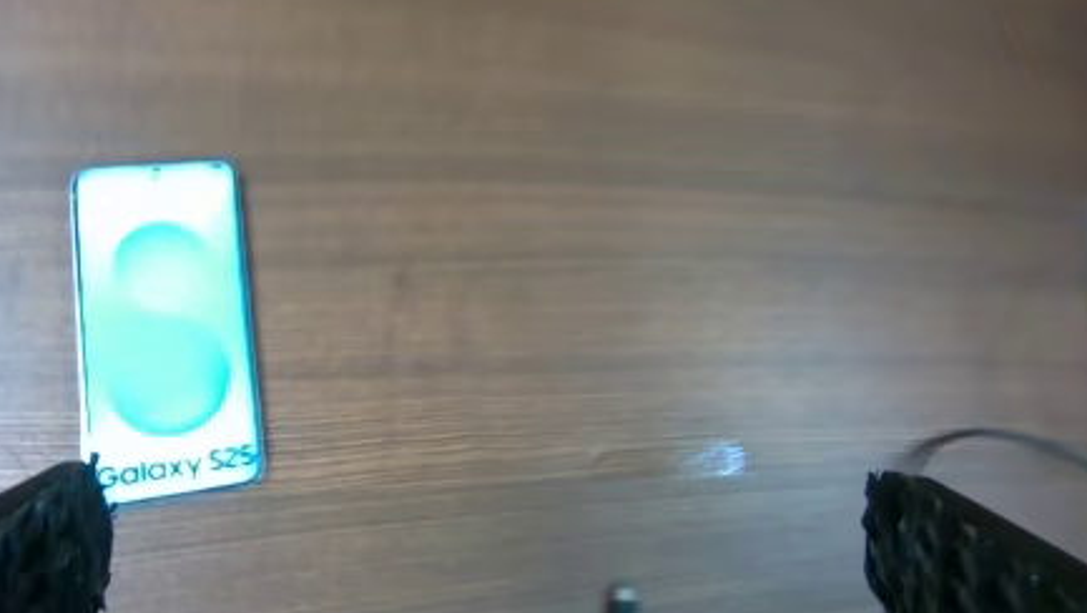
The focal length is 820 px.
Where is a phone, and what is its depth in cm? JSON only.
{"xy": [169, 405], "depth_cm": 35.5}
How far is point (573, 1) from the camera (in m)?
0.48
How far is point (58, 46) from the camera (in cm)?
38.4
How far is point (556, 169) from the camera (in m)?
0.45
